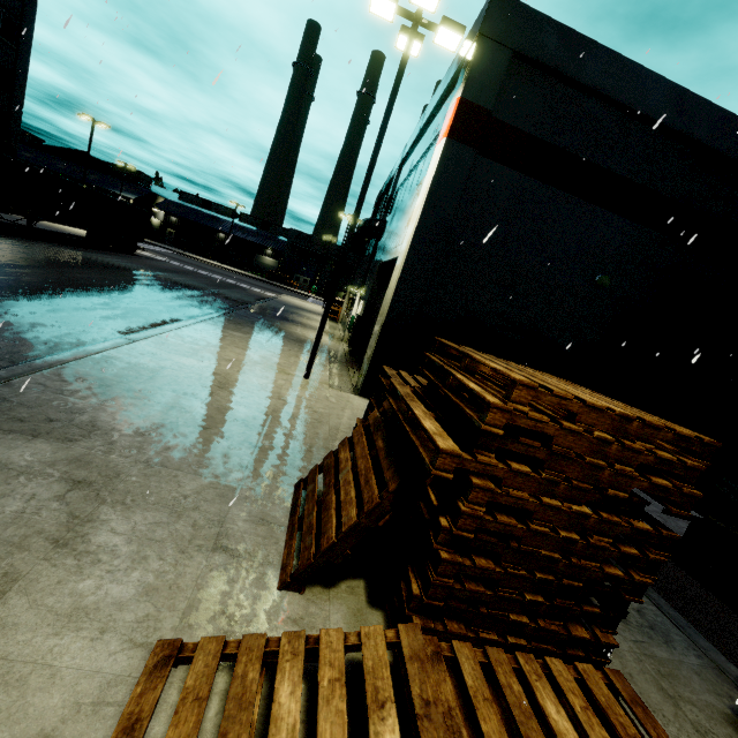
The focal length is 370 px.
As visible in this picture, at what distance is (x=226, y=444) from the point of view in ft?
19.2

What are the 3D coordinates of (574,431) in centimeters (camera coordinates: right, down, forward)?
(156, 48, 279)

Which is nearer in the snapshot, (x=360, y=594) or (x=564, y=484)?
(x=564, y=484)

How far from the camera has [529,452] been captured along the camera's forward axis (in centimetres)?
285

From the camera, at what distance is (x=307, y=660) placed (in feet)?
8.99

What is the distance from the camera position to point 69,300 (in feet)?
38.8

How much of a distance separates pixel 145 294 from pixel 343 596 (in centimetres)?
1737

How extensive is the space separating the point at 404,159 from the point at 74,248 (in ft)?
70.4

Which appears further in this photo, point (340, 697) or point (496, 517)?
point (496, 517)

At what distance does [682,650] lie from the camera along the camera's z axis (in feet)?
15.3

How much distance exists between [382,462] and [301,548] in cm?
120

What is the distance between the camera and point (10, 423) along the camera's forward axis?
15.1 ft

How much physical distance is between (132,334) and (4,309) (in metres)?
2.97

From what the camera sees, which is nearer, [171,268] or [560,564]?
[560,564]

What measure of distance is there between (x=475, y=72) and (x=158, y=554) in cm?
1208

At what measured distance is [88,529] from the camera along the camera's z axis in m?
3.50

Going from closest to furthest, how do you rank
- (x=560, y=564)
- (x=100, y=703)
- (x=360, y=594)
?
(x=100, y=703), (x=560, y=564), (x=360, y=594)

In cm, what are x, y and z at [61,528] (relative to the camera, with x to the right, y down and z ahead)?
(-285, 148, 342)

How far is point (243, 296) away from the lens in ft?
94.5

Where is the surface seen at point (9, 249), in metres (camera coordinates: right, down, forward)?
(-16.05, -5.33, 16.48)

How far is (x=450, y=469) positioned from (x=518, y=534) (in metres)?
0.84

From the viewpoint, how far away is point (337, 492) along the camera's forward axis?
4.39 meters

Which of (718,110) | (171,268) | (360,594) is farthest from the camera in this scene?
(171,268)
